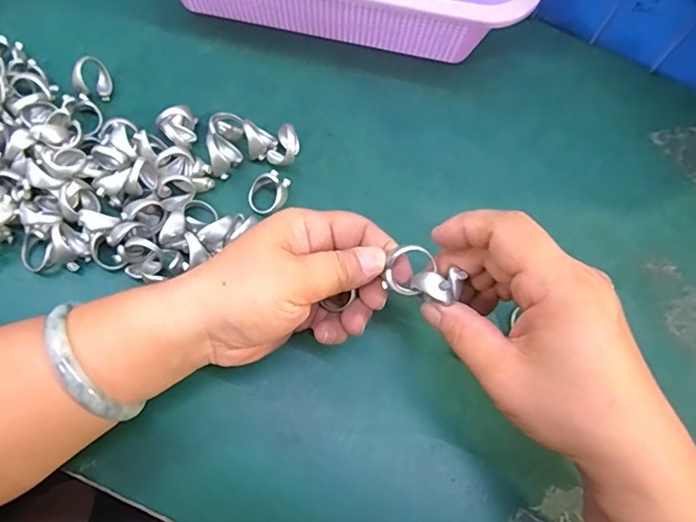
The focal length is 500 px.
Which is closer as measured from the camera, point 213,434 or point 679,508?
point 679,508

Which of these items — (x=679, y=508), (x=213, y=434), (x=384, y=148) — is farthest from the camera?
(x=384, y=148)

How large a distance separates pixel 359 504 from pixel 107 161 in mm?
261

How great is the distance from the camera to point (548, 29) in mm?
401

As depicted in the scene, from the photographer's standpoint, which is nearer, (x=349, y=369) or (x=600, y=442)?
(x=600, y=442)

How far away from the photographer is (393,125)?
36.1 cm

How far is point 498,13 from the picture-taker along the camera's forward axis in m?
0.314

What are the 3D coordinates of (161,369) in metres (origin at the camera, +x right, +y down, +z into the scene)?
(-0.093, 0.054, 0.241)

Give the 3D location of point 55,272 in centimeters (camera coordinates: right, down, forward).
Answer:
(-18.4, 0.7, 30.1)

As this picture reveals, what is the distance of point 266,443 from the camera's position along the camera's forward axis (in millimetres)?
278

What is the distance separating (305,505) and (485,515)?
99 mm

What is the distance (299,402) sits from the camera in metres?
0.288

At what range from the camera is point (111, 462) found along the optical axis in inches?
10.48

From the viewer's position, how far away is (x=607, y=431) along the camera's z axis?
199 millimetres

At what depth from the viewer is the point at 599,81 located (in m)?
0.386

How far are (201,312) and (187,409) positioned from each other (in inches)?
3.28

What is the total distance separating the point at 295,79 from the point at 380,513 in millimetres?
293

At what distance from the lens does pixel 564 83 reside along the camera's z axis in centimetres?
38.4

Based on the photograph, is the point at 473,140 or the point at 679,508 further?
the point at 473,140

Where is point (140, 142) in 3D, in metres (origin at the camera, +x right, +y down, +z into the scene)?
(-0.134, -0.076, 0.315)

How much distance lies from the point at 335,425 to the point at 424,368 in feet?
0.203

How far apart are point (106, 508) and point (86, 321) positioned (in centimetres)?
12.6

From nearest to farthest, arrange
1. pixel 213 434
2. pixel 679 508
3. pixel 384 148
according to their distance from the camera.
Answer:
pixel 679 508
pixel 213 434
pixel 384 148
